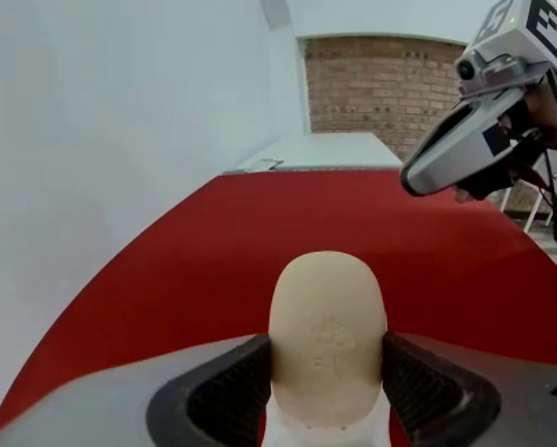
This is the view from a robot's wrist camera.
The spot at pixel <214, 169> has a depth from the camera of 29 inches.
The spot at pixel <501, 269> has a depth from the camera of 7 inches.
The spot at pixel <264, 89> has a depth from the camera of 45 inches.
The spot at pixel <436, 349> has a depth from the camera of 2 inches.
